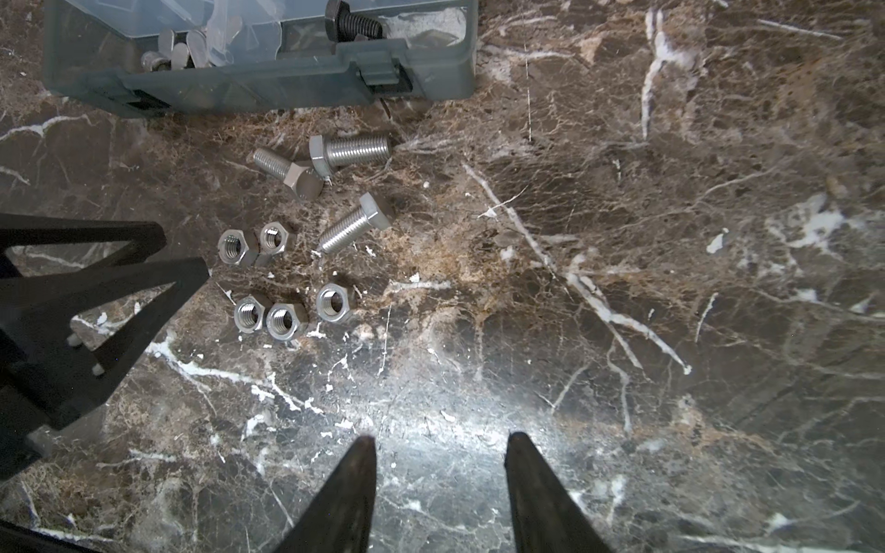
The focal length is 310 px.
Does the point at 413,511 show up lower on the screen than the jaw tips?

Yes

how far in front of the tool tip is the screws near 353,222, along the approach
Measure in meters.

0.130 m

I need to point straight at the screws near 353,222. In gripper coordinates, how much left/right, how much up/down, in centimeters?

Left 5.8 cm, up 2.6 cm

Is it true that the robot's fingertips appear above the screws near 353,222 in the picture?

No

